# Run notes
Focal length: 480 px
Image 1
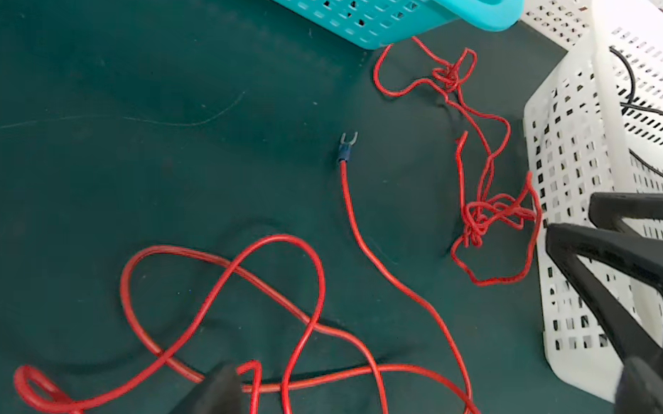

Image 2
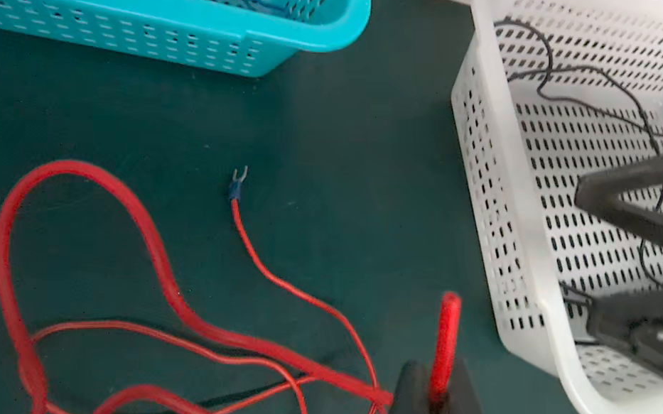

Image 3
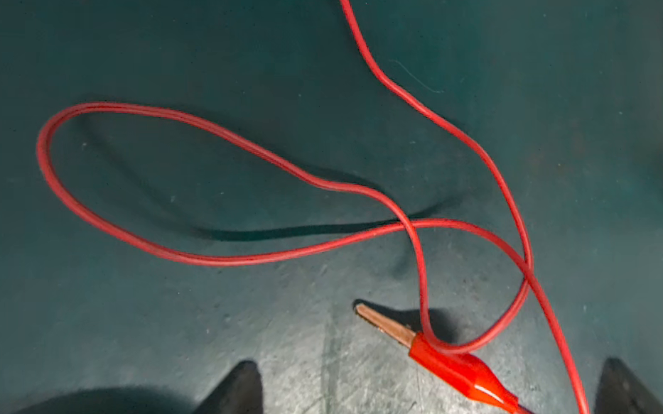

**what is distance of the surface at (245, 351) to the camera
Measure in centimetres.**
19.4 cm

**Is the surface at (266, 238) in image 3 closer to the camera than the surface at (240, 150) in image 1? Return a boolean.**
true

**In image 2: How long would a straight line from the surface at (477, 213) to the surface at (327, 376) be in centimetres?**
14.4 cm

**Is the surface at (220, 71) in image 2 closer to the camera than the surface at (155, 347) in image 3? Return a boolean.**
false

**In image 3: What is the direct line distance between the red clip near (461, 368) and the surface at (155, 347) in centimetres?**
10.8 cm

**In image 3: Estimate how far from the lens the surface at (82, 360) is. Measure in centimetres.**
18.7 cm

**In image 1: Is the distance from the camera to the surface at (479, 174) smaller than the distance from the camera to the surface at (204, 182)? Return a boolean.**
false

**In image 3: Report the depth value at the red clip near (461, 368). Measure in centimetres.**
18.5 cm

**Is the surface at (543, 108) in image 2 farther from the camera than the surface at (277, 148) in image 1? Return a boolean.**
true

